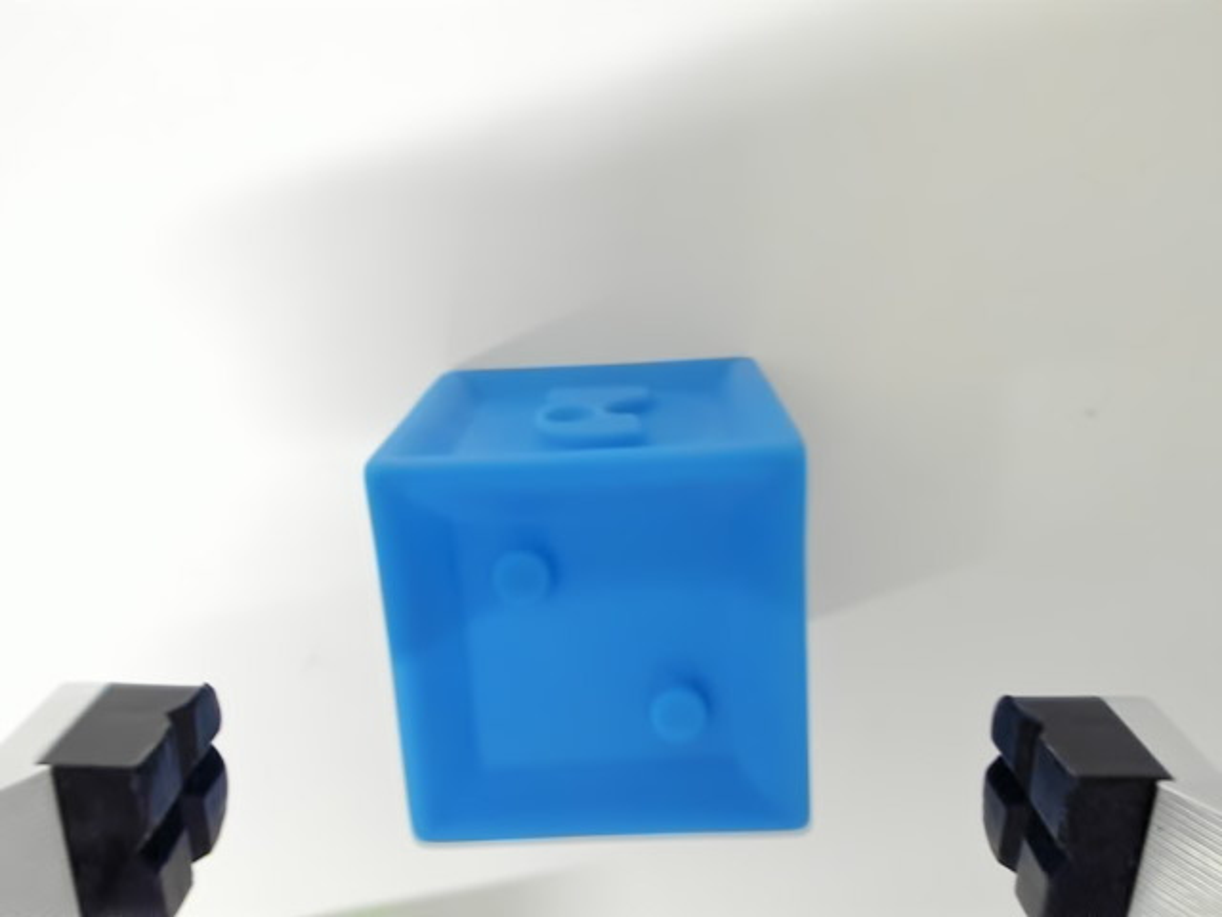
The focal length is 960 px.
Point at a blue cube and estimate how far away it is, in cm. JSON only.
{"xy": [592, 526], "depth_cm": 11.5}
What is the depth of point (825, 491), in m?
0.167
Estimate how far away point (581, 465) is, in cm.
11.3
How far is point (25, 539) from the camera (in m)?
0.169
